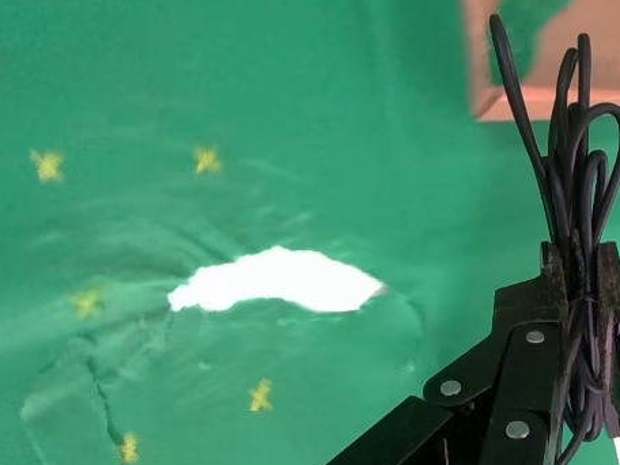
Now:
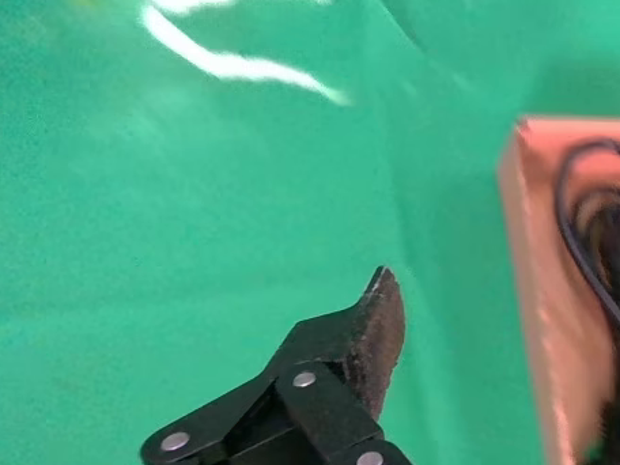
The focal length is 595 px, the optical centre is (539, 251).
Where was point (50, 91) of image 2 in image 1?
out of view
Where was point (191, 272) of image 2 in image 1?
out of view
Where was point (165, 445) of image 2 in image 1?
on the gripper
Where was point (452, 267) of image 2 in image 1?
out of view
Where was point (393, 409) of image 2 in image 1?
out of view
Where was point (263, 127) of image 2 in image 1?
out of view
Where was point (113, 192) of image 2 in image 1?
out of view
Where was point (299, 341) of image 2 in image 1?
on the gripper
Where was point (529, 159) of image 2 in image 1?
out of view
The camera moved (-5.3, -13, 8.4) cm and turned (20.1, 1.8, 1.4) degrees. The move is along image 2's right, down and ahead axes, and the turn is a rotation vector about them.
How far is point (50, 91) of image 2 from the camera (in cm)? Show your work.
Same point in image 1: out of view, so can't triangulate
Estimated depth: about 28.5 cm
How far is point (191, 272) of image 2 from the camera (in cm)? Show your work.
Same point in image 1: out of view, so can't triangulate
Estimated depth: about 27.6 cm
